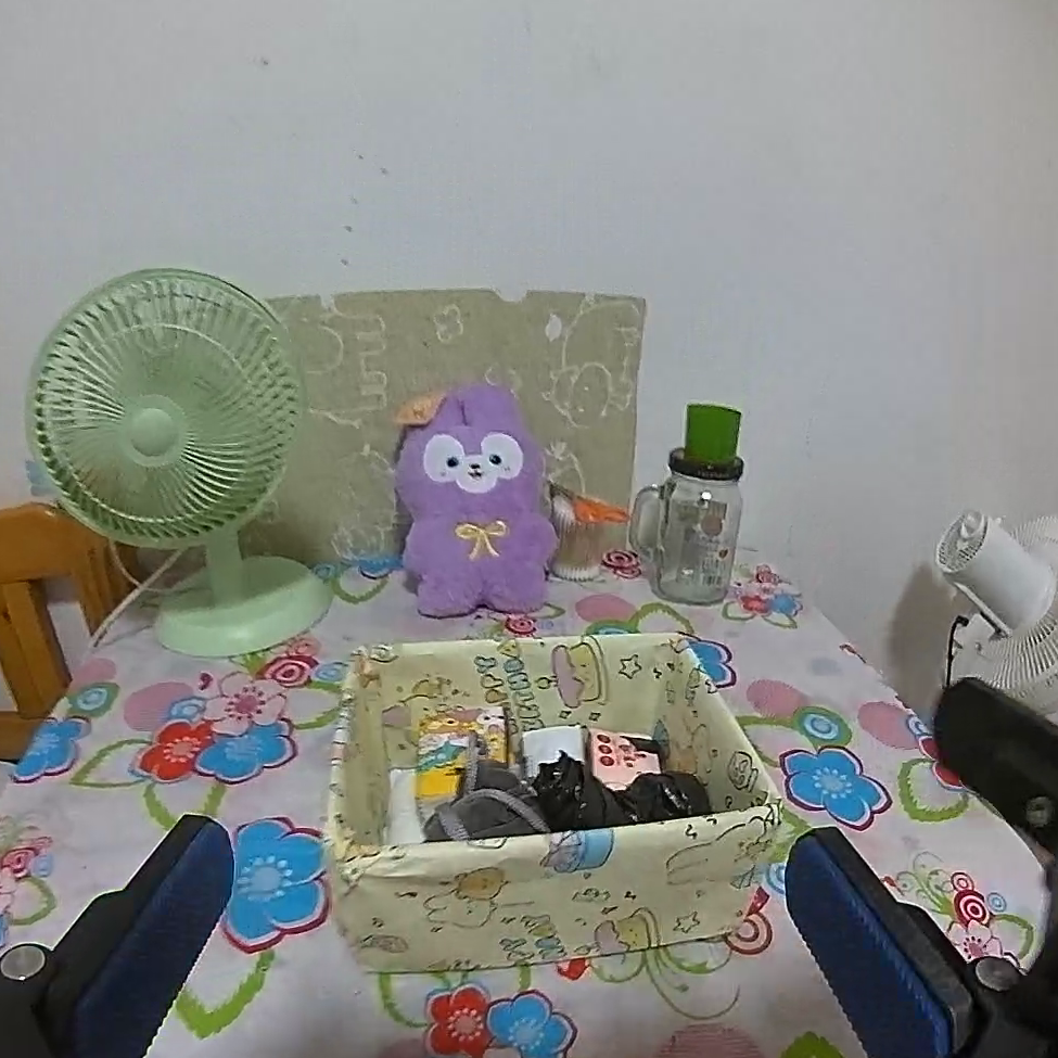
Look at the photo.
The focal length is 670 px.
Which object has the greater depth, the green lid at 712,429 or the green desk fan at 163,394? green lid
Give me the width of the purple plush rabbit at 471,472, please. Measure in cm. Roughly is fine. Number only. 13
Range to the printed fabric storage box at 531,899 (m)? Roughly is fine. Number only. 0.27
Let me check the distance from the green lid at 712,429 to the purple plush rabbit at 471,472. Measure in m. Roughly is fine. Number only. 0.22
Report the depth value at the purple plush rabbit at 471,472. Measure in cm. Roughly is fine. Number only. 60
